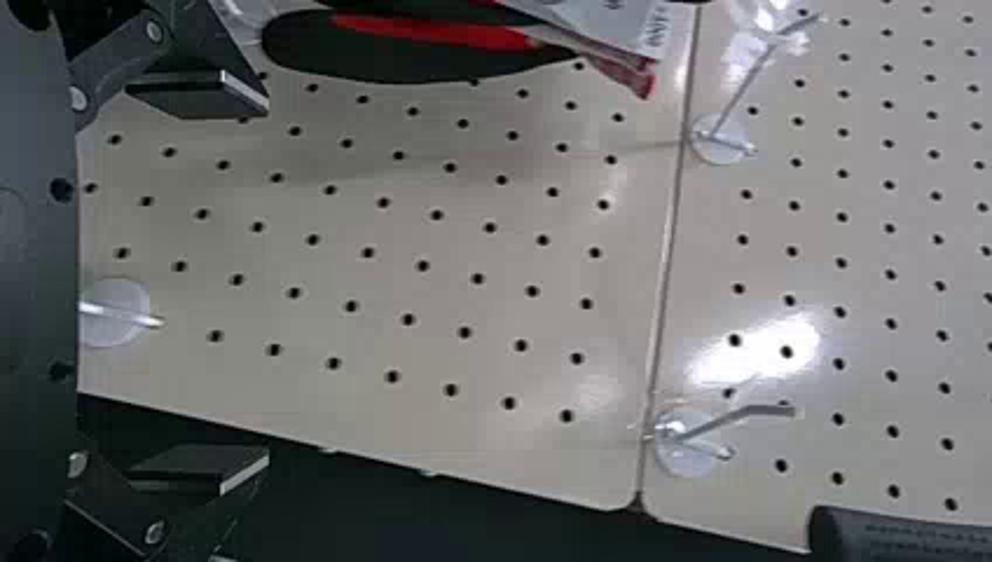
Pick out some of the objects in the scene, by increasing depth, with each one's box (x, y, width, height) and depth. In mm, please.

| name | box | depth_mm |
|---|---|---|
| clear plastic hook | [77, 279, 87, 70] | 240 |
| clear plastic hook | [650, 405, 148, 73] | 246 |
| white pegboard | [80, 12, 613, 496] | 264 |
| white pegboard | [643, 0, 349, 550] | 285 |

